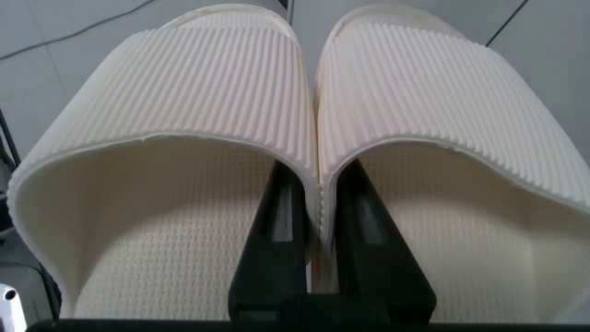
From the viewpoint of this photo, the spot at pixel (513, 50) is 23.6 centimetres away.
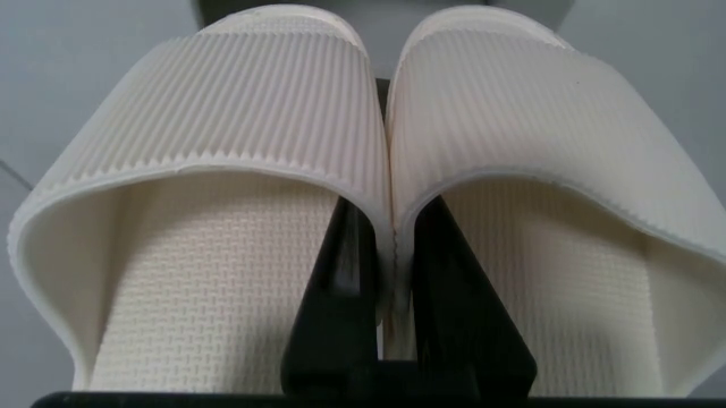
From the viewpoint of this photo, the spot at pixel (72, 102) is 29.6 centimetres away.
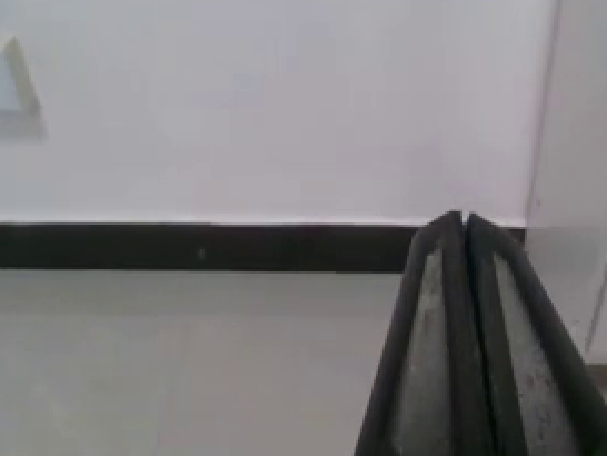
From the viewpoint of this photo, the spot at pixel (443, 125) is 83.5 centimetres away.
